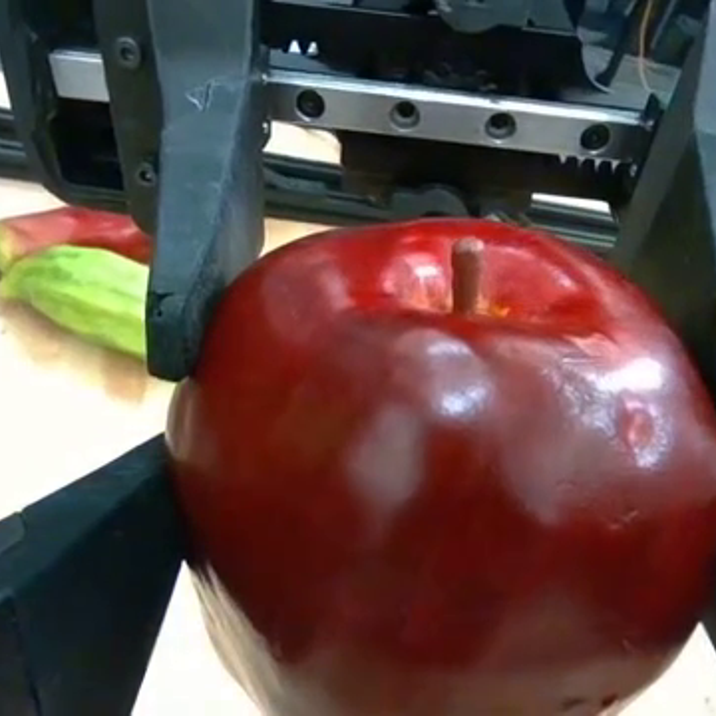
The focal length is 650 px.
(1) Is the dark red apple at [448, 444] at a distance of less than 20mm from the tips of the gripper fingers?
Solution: no
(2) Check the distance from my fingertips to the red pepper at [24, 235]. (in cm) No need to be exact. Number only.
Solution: 34
